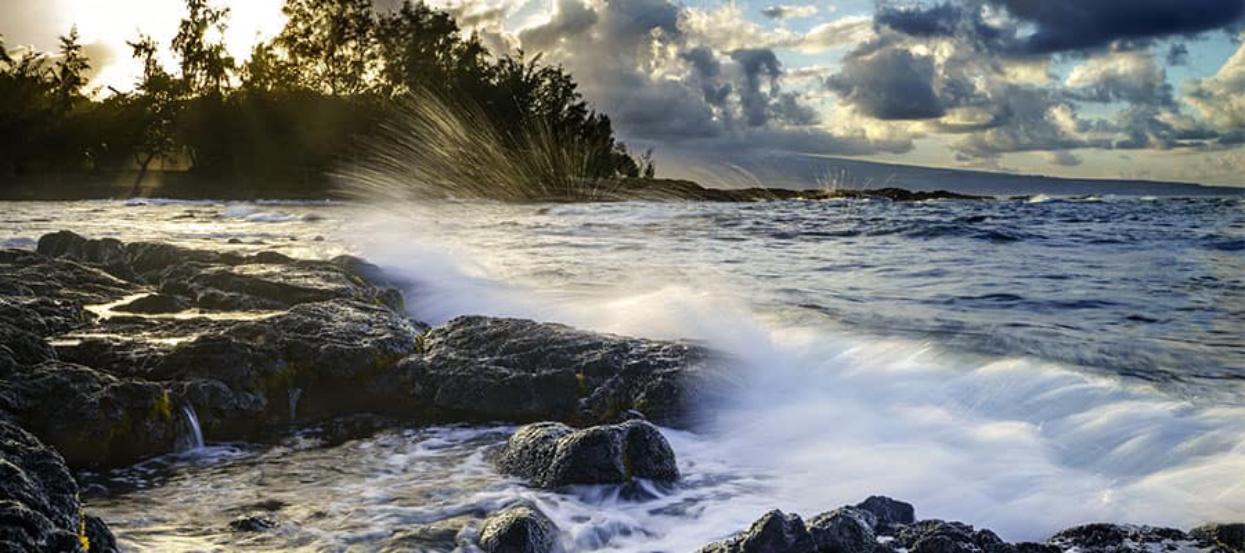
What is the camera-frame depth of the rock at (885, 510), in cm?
429.3
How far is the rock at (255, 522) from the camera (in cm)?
414.1
